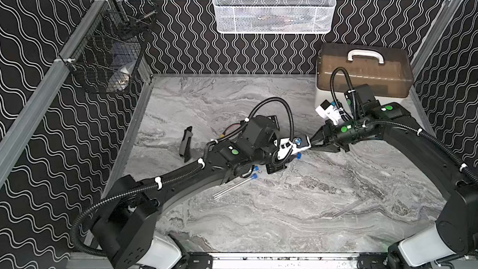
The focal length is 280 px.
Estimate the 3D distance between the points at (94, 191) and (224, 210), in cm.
42.9
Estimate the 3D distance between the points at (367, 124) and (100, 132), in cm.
84.1
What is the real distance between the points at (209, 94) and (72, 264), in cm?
70.6
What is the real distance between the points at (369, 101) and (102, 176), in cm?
88.7
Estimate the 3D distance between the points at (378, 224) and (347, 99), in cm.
42.1
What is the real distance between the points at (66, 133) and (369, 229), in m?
0.916
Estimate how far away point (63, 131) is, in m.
0.749
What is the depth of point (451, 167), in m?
0.477
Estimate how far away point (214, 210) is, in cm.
86.8
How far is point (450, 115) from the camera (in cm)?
99.3
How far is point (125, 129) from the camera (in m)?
1.093
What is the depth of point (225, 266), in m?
0.777
